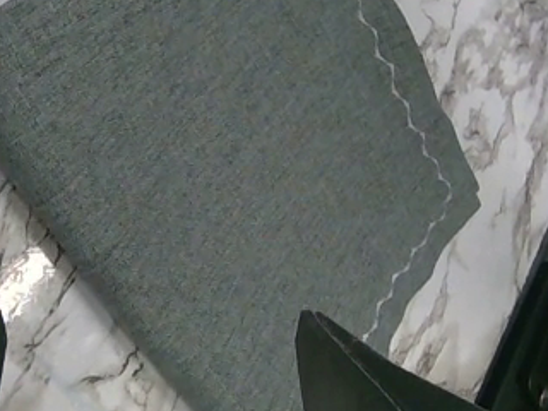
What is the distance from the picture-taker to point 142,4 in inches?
11.00

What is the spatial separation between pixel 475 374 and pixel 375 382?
38.7cm

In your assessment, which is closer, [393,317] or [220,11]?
[220,11]

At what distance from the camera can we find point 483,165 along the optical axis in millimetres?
479

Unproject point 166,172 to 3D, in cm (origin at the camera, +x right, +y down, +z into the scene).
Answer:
(-4.6, -1.4, 28.4)

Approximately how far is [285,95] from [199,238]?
0.090 m

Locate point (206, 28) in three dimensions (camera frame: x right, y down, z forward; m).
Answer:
(-0.031, -0.080, 0.305)

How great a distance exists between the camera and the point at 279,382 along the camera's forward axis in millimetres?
309

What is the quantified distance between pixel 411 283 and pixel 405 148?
79 millimetres

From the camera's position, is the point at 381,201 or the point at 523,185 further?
the point at 523,185

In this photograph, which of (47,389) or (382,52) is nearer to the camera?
(47,389)

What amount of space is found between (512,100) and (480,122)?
2.07 inches

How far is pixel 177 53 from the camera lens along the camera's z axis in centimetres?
29.2

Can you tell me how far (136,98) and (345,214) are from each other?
14.2 cm

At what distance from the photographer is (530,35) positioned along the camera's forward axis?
21.28 inches

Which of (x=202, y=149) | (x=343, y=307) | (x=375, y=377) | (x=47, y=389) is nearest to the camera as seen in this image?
(x=375, y=377)

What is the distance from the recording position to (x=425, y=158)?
0.421 meters

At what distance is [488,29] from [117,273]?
347 millimetres

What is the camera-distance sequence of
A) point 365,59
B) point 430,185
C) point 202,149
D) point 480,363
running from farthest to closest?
point 480,363
point 430,185
point 365,59
point 202,149

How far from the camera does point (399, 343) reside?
1.312 ft

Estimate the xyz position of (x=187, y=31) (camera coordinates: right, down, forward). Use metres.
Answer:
(-0.039, -0.076, 0.297)

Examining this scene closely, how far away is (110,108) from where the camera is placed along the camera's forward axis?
0.265 metres

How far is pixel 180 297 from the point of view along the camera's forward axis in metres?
0.284
